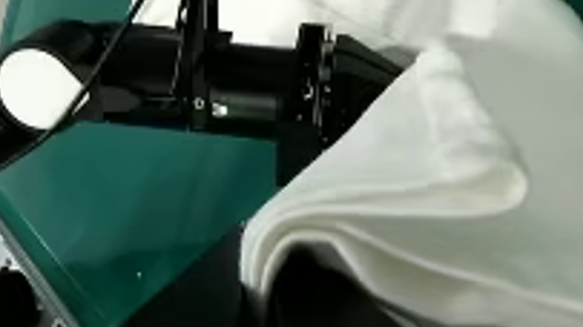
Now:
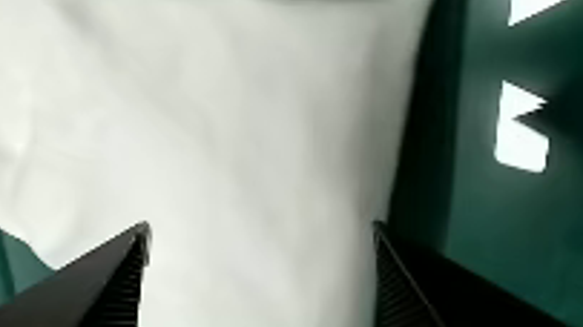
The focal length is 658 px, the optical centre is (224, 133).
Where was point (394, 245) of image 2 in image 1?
on the gripper
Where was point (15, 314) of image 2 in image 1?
on the gripper
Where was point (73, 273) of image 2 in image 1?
on the gripper
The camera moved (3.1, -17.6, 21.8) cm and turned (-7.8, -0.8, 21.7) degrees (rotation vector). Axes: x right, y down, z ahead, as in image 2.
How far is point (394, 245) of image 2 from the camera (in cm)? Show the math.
Match in image 1: it moves with the camera, so can't triangulate
Estimated depth ≈ 14.8 cm
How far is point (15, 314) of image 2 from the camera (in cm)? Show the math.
Match in image 1: it moves with the camera, so can't triangulate
Estimated depth ≈ 11.4 cm
